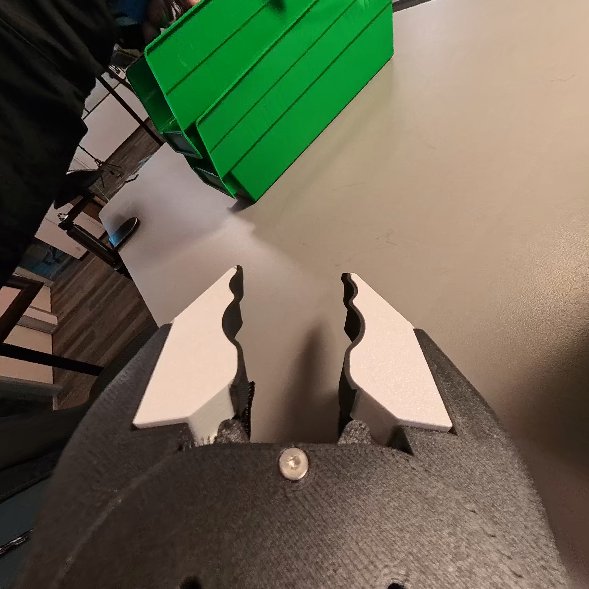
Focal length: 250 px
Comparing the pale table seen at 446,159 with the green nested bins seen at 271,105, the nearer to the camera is the pale table.
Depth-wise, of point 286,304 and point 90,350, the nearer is point 286,304.
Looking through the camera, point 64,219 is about 49.8 cm away.
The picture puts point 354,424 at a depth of 6.1 cm.
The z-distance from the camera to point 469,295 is 14.6 cm.
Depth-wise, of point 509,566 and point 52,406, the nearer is point 509,566.
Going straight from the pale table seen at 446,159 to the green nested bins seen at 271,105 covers 17.9 cm.
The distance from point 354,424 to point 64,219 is 67.3 cm.
